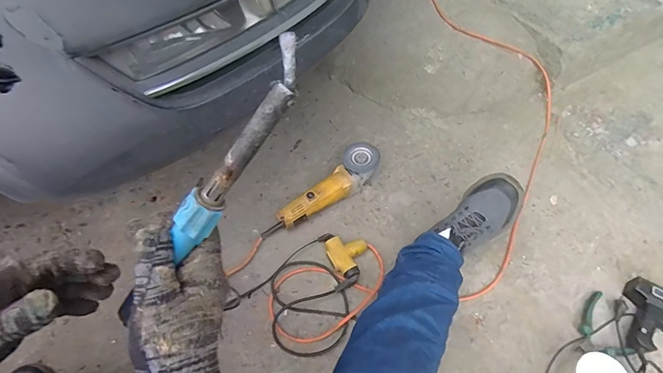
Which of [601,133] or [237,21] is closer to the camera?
[237,21]

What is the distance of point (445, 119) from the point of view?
0.96 m

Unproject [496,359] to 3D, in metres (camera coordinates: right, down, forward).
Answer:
(0.319, 0.334, 0.732)

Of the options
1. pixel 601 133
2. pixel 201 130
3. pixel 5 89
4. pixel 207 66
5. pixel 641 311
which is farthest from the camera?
pixel 601 133

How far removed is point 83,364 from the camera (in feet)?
2.32

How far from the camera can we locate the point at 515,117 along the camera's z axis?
3.185 feet

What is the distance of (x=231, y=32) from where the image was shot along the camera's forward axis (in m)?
0.47

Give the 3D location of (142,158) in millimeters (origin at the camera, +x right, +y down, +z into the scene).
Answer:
(-241, -36, 483)

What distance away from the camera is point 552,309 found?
2.541 ft

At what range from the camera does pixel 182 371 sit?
255mm

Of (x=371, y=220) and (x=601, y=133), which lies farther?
(x=601, y=133)

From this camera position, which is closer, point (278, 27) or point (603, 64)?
point (278, 27)

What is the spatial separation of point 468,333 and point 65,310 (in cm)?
67.7

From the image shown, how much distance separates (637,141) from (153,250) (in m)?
1.14

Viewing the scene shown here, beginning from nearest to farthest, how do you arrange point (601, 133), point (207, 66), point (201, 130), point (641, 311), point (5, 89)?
point (5, 89) < point (207, 66) < point (201, 130) < point (641, 311) < point (601, 133)

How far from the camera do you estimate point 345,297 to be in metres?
0.77

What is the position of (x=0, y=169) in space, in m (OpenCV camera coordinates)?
(-0.357, -0.018, 0.409)

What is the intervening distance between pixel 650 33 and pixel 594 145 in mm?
370

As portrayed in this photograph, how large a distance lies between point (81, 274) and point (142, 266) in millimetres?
131

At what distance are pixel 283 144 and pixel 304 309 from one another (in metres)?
0.39

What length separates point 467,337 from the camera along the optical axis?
0.75m

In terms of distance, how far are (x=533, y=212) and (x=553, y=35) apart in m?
0.44

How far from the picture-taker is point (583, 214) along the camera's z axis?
87.1cm
